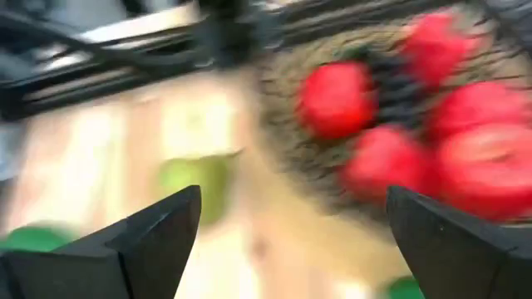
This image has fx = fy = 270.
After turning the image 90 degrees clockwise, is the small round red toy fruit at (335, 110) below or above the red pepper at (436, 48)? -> above
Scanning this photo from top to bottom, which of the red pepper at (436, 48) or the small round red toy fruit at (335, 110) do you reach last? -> the small round red toy fruit
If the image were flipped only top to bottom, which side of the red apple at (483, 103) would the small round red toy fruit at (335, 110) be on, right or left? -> left
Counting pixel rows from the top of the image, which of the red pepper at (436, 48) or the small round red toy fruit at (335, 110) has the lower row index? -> the red pepper
